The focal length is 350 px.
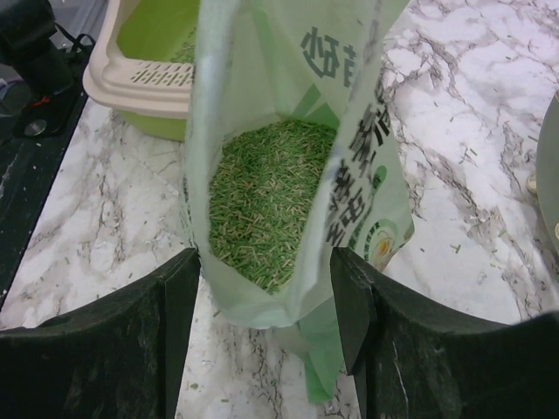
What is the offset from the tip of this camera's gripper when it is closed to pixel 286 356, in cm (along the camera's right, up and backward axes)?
(1.1, -10.2, -13.5)

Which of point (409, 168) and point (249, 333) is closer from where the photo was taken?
point (249, 333)

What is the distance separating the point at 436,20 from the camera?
50.2cm

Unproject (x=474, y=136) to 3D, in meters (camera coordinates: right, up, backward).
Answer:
(0.217, 0.083, -0.382)

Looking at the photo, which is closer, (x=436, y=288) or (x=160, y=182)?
(x=436, y=288)

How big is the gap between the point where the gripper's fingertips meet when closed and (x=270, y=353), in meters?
0.170

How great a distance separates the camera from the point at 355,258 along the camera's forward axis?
12.7 centimetres

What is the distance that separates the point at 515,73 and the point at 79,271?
559mm

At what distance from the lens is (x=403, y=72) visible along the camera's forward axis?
451mm

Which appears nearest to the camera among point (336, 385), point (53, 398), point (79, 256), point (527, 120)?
point (53, 398)

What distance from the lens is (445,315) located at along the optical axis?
76 mm

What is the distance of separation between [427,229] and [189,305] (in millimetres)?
266

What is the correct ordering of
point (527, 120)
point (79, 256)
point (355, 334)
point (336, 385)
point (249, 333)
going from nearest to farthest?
point (355, 334) < point (336, 385) < point (249, 333) < point (79, 256) < point (527, 120)

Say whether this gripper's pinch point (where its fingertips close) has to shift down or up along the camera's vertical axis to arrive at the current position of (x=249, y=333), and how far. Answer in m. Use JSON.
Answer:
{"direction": "down", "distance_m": 0.087}

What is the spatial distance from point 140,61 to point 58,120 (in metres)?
0.187

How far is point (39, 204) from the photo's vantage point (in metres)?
0.403

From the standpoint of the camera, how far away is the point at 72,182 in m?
0.415

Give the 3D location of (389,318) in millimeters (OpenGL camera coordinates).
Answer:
(25, -25, -79)

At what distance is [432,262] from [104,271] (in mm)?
319

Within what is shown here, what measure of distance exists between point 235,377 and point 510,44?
531mm

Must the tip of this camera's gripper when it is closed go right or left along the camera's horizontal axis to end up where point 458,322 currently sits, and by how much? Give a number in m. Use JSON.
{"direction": "right", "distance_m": 0.043}

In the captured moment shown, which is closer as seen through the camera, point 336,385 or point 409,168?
point 336,385

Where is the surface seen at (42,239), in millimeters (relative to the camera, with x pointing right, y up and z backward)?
(-263, -31, -375)

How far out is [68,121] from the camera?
477mm

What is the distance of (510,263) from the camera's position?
0.993 ft

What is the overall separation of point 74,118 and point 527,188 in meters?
0.564

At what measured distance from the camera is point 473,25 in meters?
0.486
